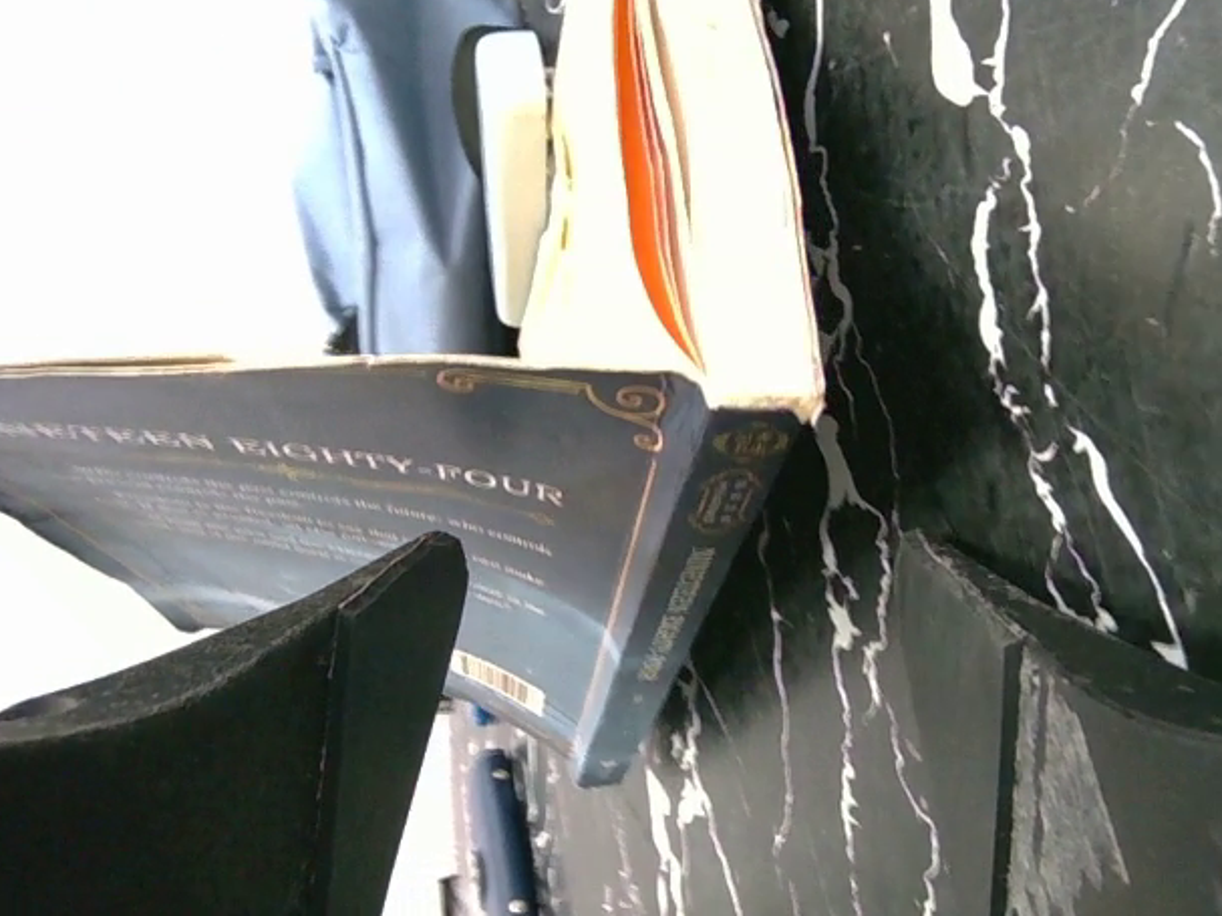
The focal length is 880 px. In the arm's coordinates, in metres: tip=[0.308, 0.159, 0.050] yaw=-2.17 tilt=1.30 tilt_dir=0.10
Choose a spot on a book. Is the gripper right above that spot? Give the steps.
Book: at (228, 474)
Going straight down, the gripper lands at: (678, 545)
Gap right in the picture ≈ -0.048 m
Gap up in the picture ≈ 0.011 m
Picture right, in the arm's axes = (cos(yaw), sin(yaw)) = (cos(-2.17), sin(-2.17)) = (-0.564, -0.826)
Picture up, in the arm's axes = (-sin(yaw), cos(yaw)) = (0.826, -0.564)
Move = gap right · picture right + gap up · picture up = -0.048 · (-0.564, -0.826) + 0.011 · (0.826, -0.564) = (0.036, 0.033) m
New position = tip + move = (0.308, 0.159) + (0.036, 0.033) = (0.344, 0.192) m
Distance to move = √(0.036² + 0.033²) = 0.049 m
Lined up (within 0.02 m)? 0.049 ≥ 0.02, so no
